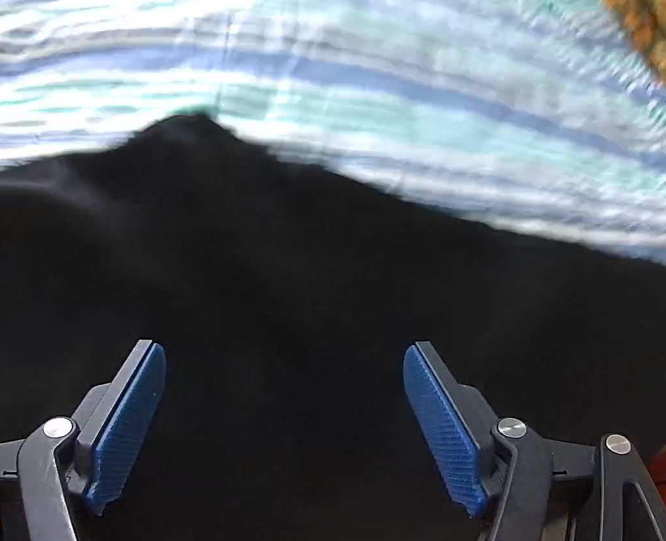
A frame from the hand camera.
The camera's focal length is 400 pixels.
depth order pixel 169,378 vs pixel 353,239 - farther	pixel 353,239
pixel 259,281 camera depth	186 millimeters
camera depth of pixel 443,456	87 millimeters
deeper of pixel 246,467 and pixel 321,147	pixel 321,147
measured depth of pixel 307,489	147 millimeters
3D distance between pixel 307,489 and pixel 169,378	75 millimeters
